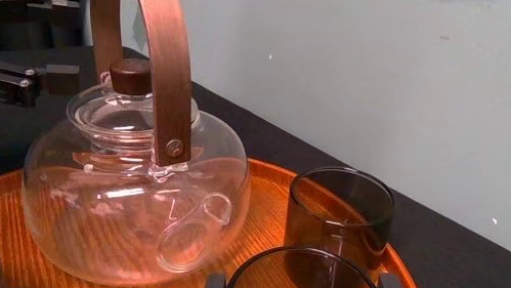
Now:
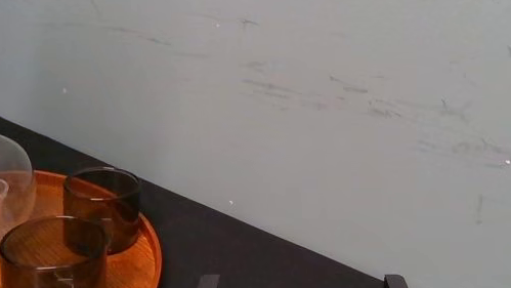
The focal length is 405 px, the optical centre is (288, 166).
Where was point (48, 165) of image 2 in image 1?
[255, 147]
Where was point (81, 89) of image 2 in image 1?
[291, 55]
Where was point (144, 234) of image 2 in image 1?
[385, 265]
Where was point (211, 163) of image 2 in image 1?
[468, 162]
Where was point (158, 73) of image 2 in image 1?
[399, 30]
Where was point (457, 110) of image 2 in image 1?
out of view
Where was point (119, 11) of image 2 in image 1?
out of view
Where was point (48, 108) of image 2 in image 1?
[252, 77]
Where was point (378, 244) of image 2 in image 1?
out of view
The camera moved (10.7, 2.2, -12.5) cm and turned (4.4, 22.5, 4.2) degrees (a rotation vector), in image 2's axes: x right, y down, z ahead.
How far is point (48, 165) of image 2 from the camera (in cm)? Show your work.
Same point in image 1: (255, 147)
Lens distortion: small
Corrected for the turn = (255, 147) rotated by (-4.4, -22.5, -4.2) degrees = (80, 187)
Parallax in x = 80 - 48 = 32 px
Pixels from centre = 80 - 288 = -208 px
Depth = (focal length · move right - pixels from centre · move ahead) / parallax = (405 · 10.7 - (-208) · (-12.5)) / 32 = (4333.5 - 2600) / 32 = 1733.5 / 32 = 54.2 cm
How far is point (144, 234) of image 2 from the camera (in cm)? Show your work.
Same point in image 1: (385, 265)
Lens distortion: small
Corrected for the turn = (385, 265) rotated by (-4.4, -22.5, -4.2) degrees = (232, 295)
Parallax in x = 232 - 144 = 88 px
Pixels from centre = 232 - 288 = -56 px
Depth = (focal length · move right - pixels from centre · move ahead) / parallax = (405 · 10.7 - (-56) · (-12.5)) / 88 = (4333.5 - 700) / 88 = 3633.5 / 88 = 41.3 cm
